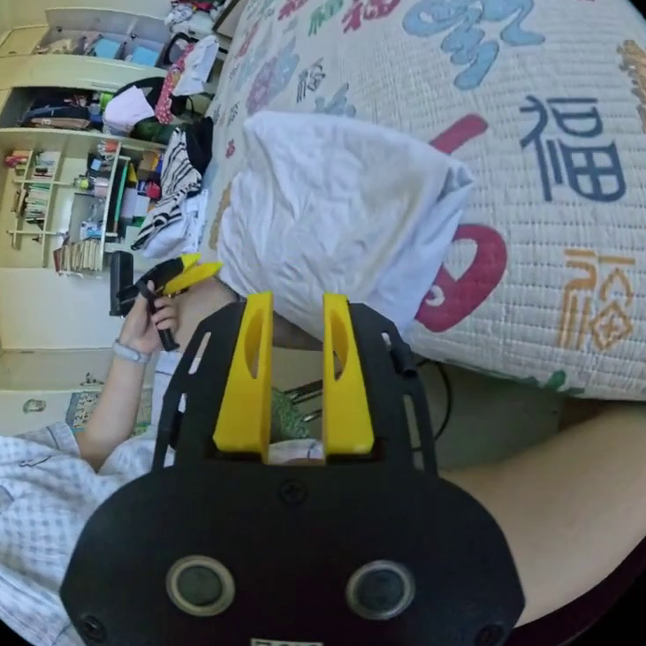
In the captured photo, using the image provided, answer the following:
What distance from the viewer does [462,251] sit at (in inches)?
5.73

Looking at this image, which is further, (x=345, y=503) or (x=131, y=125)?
(x=131, y=125)

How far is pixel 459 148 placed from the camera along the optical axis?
134 mm

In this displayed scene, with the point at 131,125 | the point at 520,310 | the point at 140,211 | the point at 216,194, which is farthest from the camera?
the point at 140,211

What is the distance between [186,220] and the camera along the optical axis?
0.47 m

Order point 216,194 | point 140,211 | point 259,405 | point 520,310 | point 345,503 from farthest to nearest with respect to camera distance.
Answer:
point 140,211, point 216,194, point 520,310, point 259,405, point 345,503

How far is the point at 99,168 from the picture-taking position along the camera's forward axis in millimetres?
1242

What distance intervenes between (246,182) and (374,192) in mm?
263

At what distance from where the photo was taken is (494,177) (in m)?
0.12

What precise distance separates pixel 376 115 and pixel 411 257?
5.63 inches

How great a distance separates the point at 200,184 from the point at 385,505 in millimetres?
666

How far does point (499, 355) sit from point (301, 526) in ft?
0.54

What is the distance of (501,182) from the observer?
11.9 cm

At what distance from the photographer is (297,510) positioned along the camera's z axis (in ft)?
0.15

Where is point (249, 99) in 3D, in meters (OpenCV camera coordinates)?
(-0.134, -0.436, 0.351)

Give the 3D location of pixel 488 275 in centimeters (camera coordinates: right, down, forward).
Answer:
(10.4, -2.7, 13.6)

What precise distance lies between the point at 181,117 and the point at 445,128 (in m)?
1.49

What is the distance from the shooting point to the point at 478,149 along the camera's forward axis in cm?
12.5

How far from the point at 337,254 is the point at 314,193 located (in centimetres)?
8.5

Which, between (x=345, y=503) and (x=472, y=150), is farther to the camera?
(x=472, y=150)

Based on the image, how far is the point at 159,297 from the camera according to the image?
34.1 cm

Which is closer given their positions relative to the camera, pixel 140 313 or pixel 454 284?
pixel 454 284

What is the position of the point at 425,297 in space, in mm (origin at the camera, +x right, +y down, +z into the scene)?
(75, -18, 174)
